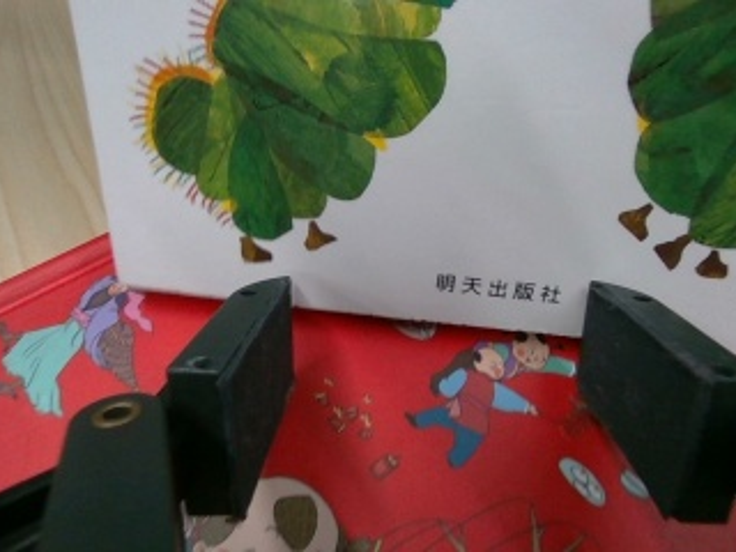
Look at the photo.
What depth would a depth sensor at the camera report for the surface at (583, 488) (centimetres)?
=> around 9.2cm
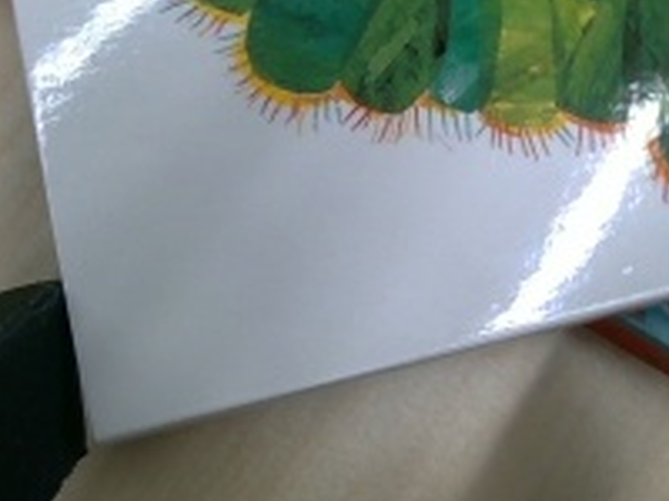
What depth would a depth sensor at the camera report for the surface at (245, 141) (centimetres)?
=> around 8.9cm
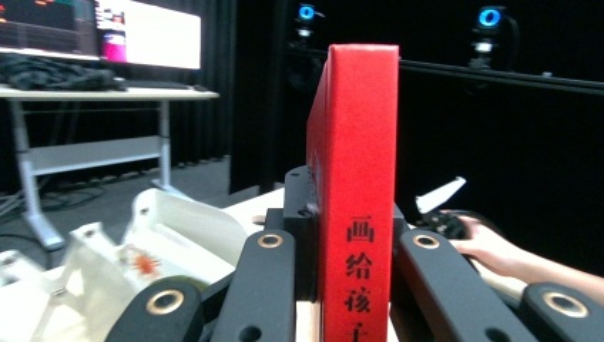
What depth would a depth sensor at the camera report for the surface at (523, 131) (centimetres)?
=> around 120.9cm
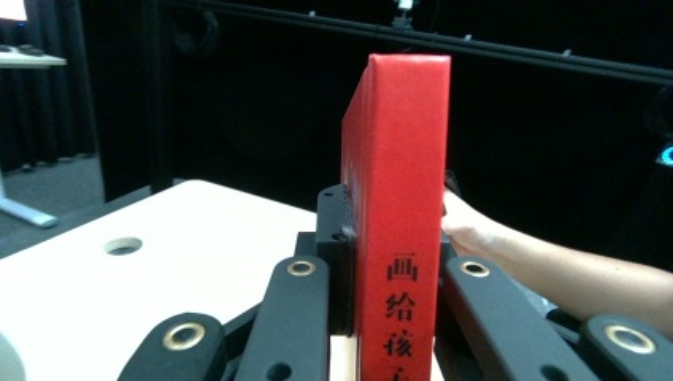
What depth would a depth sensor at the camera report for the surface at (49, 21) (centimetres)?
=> around 194.8cm
